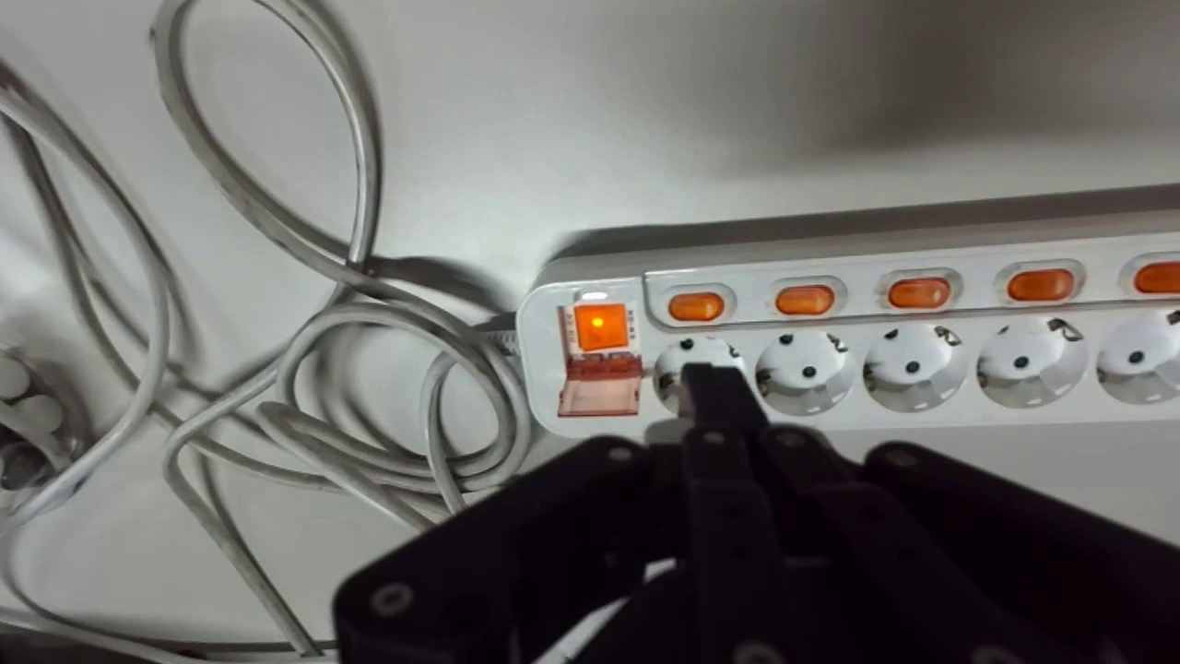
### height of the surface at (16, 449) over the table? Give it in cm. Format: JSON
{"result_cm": 3.3}

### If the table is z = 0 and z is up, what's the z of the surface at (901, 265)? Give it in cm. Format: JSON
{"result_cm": 3.8}

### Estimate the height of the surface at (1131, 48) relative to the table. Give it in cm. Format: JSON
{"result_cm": 0.0}

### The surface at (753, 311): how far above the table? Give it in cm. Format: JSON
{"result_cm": 3.8}

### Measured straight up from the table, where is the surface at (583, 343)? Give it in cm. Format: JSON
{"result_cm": 3.8}

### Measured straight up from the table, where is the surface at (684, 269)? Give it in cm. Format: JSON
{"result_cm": 3.7}

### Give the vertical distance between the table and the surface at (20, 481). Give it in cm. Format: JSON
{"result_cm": 3.8}

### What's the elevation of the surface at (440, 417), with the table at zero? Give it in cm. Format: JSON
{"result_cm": 0.0}

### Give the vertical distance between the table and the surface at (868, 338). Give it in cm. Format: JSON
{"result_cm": 3.8}

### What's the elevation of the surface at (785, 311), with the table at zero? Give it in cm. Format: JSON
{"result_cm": 3.8}

